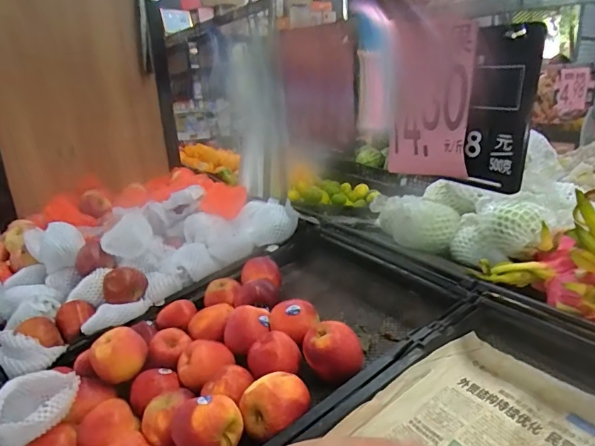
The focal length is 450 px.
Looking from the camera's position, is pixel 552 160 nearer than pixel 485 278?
No

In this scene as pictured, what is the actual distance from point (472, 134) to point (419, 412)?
1.125 feet

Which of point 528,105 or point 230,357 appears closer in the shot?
point 528,105

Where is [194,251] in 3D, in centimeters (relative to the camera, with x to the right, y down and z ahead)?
(-19.8, 5.6, 86.1)

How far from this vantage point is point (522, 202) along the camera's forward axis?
0.690 meters

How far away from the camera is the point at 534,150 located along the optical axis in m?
0.840

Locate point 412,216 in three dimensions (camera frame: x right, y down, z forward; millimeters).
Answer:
(203, -10, 787)

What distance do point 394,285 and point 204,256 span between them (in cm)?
36.9

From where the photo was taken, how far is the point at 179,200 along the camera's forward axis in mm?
1010

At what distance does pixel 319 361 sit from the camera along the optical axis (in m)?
0.559

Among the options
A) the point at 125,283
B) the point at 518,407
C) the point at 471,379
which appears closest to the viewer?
the point at 518,407

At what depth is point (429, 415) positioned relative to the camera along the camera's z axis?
49.6cm

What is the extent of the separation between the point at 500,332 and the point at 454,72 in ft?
1.103

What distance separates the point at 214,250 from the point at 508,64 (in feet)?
1.918

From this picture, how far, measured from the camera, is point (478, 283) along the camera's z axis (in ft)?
2.092

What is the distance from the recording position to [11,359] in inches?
28.01

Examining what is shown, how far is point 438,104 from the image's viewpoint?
0.599 m

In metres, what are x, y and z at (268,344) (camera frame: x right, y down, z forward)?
(-0.038, 0.159, 0.580)

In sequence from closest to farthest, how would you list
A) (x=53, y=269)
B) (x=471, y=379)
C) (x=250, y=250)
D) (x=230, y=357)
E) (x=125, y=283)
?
(x=471, y=379)
(x=230, y=357)
(x=125, y=283)
(x=250, y=250)
(x=53, y=269)

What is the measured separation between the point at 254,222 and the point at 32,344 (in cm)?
43.5

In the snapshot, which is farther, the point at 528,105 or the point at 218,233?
the point at 218,233

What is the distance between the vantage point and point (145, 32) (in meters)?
1.250

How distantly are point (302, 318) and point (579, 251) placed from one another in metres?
0.366
